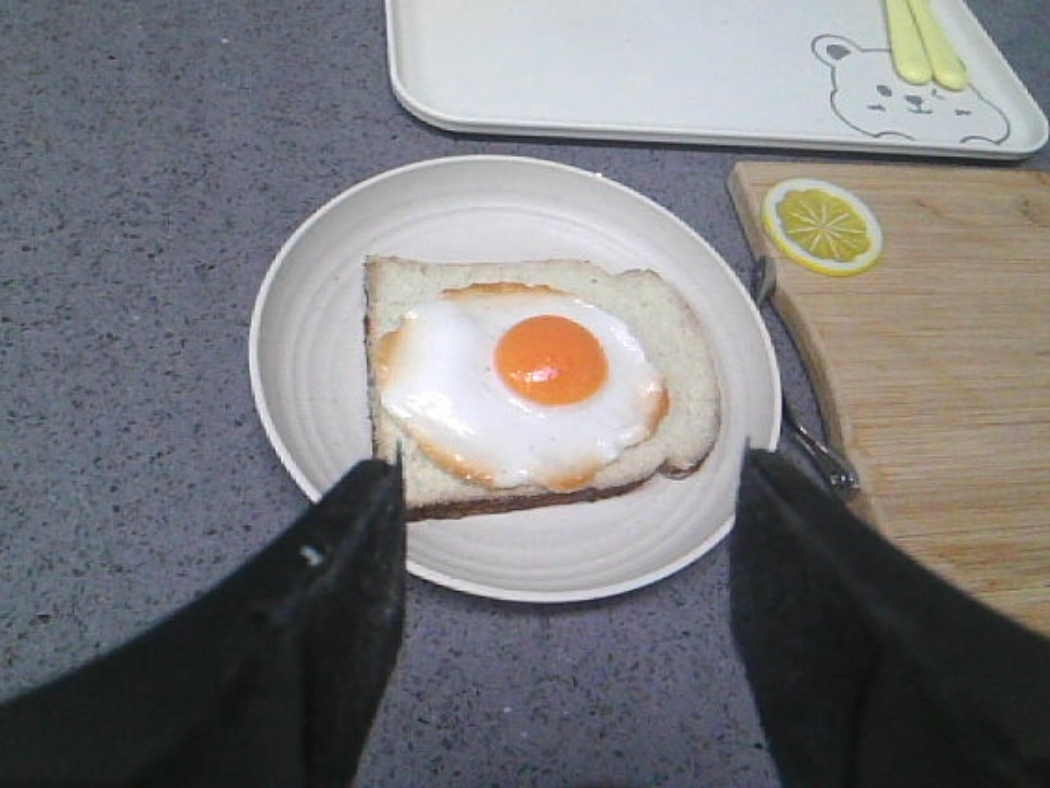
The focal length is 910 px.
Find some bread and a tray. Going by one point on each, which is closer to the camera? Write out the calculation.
Bread: at (635, 295), depth ~ 37.5 cm
Tray: at (715, 19), depth ~ 55.2 cm
Depths: 37.5 < 55.2
Closer to the camera: bread
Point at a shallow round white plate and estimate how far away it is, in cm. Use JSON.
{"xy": [455, 209], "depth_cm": 39.7}
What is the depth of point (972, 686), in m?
0.068
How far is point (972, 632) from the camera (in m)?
0.075
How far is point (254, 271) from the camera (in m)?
0.367
